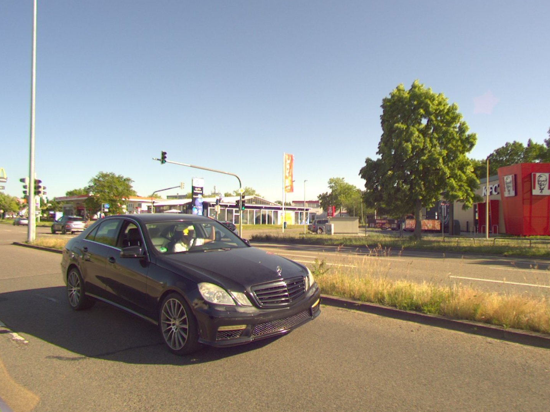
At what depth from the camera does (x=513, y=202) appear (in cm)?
3182

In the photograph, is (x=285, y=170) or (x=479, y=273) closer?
(x=479, y=273)

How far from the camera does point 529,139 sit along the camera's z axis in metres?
70.9

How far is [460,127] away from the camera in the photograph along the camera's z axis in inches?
995

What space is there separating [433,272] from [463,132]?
60.2ft

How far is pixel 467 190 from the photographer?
2368cm

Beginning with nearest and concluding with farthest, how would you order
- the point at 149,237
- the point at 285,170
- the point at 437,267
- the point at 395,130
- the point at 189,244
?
the point at 189,244
the point at 149,237
the point at 437,267
the point at 395,130
the point at 285,170

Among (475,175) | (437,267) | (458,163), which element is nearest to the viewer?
(437,267)

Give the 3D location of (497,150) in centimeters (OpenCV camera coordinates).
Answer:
(4373, -1063, 7320)

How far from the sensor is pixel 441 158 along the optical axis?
23.2m

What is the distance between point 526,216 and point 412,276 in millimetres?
27022

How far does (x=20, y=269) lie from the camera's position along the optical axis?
433 inches

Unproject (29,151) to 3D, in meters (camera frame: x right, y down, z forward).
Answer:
(-11.79, -2.53, 19.18)

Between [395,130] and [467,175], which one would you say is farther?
[395,130]

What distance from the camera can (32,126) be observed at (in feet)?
63.8

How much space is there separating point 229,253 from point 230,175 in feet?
87.0

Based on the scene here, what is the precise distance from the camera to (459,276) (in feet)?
32.2

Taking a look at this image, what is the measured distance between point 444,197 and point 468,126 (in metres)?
5.35

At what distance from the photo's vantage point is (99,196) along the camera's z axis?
199 feet

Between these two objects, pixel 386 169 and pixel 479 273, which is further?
pixel 386 169

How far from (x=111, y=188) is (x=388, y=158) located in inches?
1969

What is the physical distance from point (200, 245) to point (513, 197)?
33582mm

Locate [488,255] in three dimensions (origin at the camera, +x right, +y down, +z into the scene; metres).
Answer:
(10.54, 2.38, 18.37)
